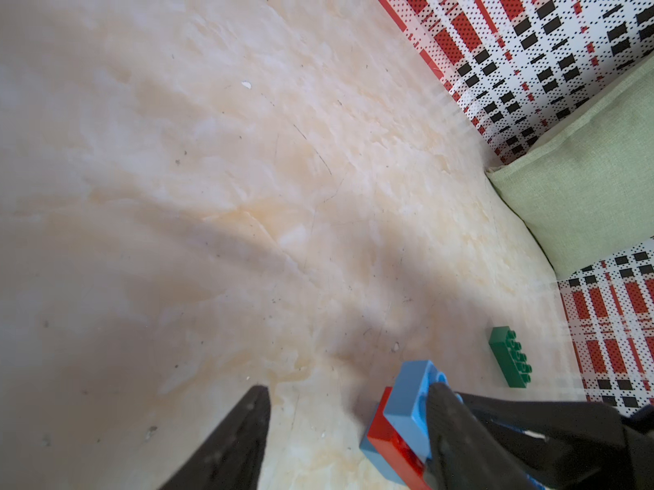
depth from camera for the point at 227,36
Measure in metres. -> 0.205 metres, roughly.
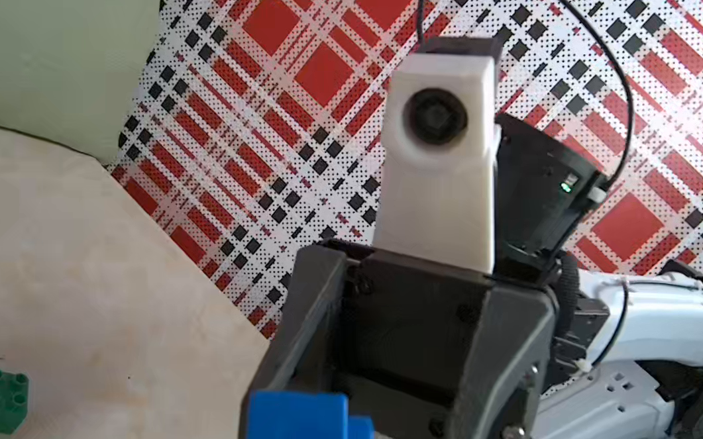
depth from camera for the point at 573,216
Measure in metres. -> 0.235 metres, roughly.
